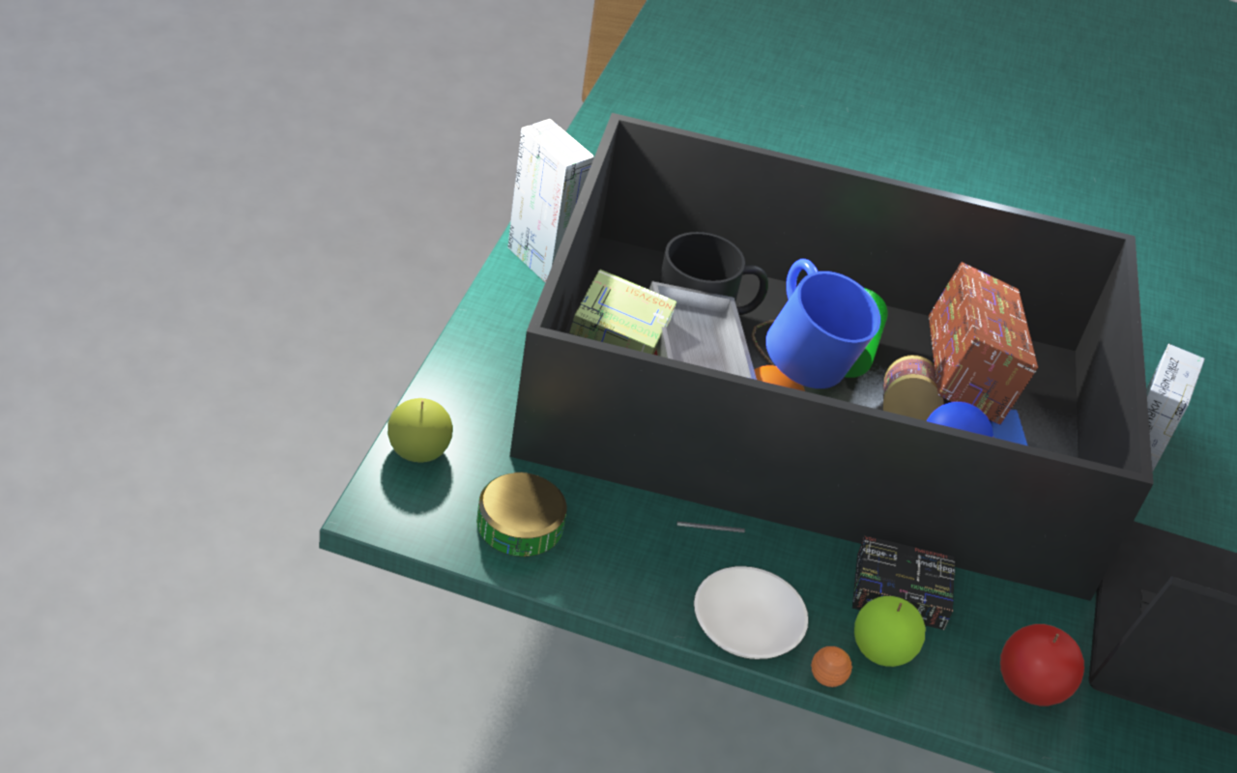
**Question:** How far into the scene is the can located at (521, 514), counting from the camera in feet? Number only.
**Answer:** 5

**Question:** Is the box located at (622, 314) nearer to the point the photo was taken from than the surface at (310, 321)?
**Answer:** yep

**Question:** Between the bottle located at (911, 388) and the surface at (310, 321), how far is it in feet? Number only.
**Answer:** 5

